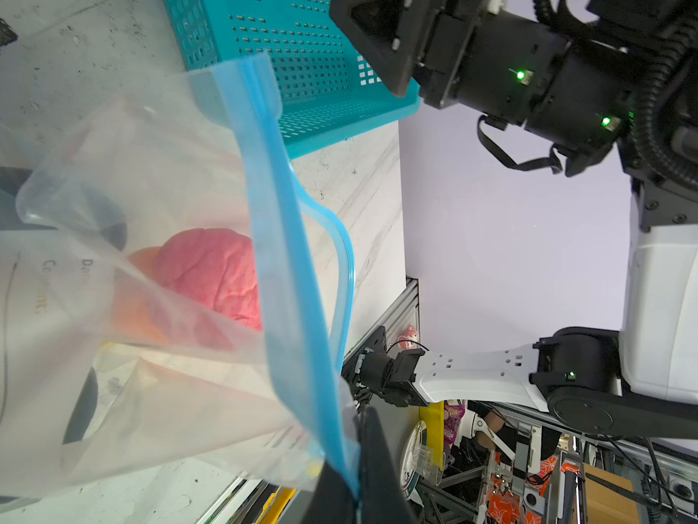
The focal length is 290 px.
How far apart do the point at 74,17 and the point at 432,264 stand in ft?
2.412

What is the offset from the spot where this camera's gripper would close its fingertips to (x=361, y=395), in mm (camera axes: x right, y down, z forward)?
(23, 199, 499)

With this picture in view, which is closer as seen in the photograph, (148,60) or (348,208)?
(148,60)

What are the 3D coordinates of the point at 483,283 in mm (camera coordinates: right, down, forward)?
(344, 51, 738)

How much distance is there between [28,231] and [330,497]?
25.8 centimetres

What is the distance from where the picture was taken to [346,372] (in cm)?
56.5

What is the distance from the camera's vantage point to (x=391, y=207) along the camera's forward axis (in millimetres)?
646

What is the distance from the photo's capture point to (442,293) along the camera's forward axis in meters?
0.811

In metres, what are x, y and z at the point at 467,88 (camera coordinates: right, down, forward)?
(0.083, -0.113, 0.200)

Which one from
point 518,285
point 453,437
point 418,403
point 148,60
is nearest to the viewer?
point 148,60

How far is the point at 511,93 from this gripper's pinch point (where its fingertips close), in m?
0.210

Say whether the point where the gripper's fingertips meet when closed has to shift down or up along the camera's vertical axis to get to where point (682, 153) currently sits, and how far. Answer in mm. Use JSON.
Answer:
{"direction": "up", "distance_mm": 106}

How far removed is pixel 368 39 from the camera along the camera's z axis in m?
0.196

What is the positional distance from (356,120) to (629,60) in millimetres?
234

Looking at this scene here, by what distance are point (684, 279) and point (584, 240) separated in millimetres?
475

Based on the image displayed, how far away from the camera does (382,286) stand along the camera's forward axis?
25.62 inches

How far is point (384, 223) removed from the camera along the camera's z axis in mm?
629

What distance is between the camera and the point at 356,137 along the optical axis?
51.0 cm

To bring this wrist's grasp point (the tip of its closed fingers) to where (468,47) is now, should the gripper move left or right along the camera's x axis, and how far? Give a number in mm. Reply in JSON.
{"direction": "right", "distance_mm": 75}

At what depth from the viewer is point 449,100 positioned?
0.199 metres

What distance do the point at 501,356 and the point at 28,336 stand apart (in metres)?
0.460

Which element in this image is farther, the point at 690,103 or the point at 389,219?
the point at 389,219

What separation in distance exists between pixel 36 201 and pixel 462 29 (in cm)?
28.9

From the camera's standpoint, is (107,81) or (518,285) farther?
(518,285)

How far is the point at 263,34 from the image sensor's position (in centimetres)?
33.6

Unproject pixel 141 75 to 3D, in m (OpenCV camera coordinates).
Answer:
(-0.170, -0.143, 0.248)

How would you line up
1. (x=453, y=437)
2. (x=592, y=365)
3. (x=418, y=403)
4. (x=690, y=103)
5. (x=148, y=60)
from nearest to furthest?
(x=690, y=103), (x=148, y=60), (x=592, y=365), (x=418, y=403), (x=453, y=437)
